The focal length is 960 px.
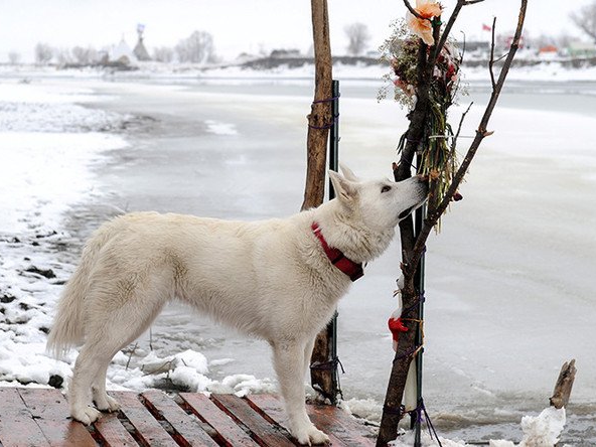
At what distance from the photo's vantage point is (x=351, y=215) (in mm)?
4525

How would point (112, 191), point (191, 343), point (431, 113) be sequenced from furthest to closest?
point (112, 191)
point (191, 343)
point (431, 113)

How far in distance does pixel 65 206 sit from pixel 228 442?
811cm

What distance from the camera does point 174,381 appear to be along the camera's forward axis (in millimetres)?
6047

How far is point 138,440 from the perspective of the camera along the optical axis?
15.1 ft

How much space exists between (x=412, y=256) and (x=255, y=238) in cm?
79

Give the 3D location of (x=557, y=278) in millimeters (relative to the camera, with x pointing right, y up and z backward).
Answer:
(2403, -509, -8796)

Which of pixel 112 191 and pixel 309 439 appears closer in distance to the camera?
pixel 309 439

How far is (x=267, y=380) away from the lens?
6001mm

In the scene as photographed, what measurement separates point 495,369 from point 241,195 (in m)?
7.16

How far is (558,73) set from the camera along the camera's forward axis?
2428 inches

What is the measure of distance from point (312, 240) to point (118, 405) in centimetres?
140

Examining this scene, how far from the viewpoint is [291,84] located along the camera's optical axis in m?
54.6

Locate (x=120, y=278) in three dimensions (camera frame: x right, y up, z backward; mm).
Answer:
(-844, -261, -4576)

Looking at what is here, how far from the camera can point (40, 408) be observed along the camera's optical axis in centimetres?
491

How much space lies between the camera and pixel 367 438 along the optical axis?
4.88 meters

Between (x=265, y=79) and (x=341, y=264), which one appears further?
(x=265, y=79)

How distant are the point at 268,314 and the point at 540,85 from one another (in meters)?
45.9

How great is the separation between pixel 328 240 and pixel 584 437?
78.0 inches

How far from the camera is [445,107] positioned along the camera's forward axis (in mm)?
4473

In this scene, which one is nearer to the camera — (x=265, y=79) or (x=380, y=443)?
(x=380, y=443)

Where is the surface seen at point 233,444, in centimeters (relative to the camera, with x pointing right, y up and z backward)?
(-31, -106, -460)

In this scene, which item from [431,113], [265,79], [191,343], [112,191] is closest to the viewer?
[431,113]
